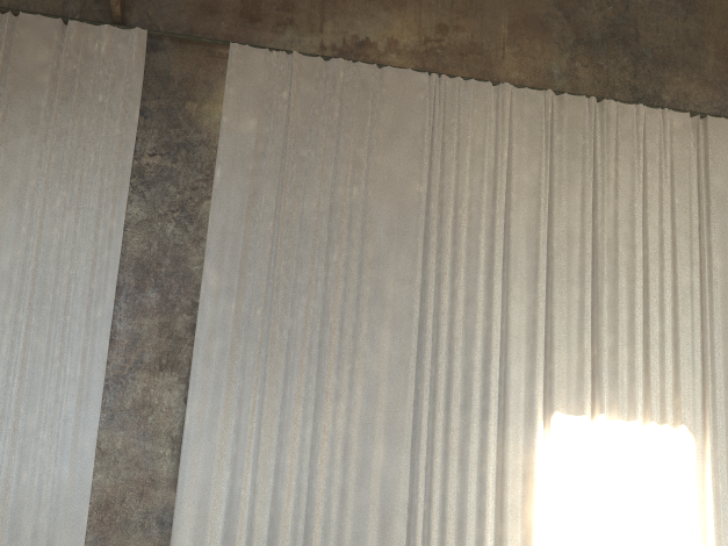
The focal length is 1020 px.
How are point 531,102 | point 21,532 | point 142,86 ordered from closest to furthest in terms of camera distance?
1. point 21,532
2. point 142,86
3. point 531,102

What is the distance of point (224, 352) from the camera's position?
11.4 metres

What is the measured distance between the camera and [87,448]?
10803 millimetres

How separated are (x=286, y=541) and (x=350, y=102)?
5.40 meters

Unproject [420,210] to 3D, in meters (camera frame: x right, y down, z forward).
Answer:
(0.68, -0.72, 12.50)

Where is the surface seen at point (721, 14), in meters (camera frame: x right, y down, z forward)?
(4.88, -3.47, 14.58)

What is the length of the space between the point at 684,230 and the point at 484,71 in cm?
325

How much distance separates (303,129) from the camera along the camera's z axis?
12.7 meters

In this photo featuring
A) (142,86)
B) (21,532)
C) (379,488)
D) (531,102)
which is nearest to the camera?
(21,532)

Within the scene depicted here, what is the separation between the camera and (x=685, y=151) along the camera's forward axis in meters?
13.4

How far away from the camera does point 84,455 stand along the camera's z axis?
424 inches

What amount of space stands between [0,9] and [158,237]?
3333 mm

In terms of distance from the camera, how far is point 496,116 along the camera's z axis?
1320 centimetres

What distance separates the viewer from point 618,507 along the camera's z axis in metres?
11.5

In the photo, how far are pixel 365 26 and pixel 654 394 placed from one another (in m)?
5.87

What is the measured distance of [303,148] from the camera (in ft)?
41.3

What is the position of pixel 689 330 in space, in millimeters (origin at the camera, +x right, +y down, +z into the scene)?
(3982, 708, 12519)

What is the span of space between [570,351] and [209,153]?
490 cm

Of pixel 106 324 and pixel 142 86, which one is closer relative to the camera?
pixel 106 324

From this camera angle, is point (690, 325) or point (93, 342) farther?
point (690, 325)

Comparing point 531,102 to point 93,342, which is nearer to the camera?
point 93,342

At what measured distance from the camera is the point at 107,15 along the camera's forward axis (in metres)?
13.0

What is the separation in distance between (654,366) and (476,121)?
3734mm
